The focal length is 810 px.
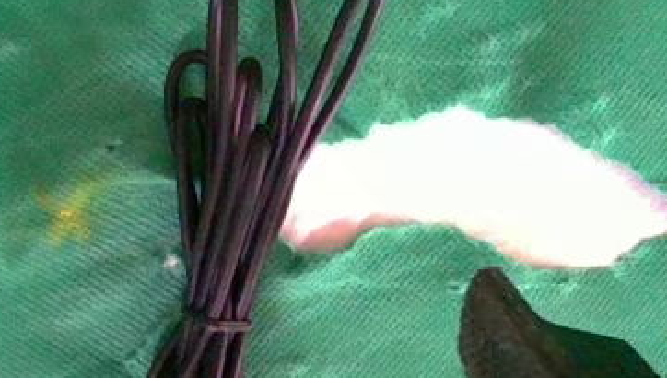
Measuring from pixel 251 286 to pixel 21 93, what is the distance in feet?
0.204

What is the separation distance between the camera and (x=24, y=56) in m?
0.158

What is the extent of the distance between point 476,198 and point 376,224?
0.023m

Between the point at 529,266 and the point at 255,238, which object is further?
the point at 529,266

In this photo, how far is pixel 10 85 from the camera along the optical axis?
0.158 meters

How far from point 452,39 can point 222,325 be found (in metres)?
0.079

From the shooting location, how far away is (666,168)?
197 millimetres

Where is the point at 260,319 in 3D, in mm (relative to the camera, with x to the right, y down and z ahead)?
(-16, 29, 175)

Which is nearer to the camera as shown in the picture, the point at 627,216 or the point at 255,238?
the point at 255,238

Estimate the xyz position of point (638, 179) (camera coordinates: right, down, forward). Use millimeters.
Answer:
(66, -1, 195)

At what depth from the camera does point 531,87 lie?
0.188 metres

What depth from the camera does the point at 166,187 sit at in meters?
0.168

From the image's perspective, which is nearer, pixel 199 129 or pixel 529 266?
pixel 199 129

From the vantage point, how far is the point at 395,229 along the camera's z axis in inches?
7.15

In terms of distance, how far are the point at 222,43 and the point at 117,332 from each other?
0.065m

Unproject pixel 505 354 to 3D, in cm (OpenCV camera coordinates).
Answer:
(2.8, 2.8, 13.9)

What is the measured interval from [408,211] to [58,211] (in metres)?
0.076

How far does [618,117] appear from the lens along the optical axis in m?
0.193

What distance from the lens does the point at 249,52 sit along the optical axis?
0.170m

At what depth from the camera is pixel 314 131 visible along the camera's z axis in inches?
6.61

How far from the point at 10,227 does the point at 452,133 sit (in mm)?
97
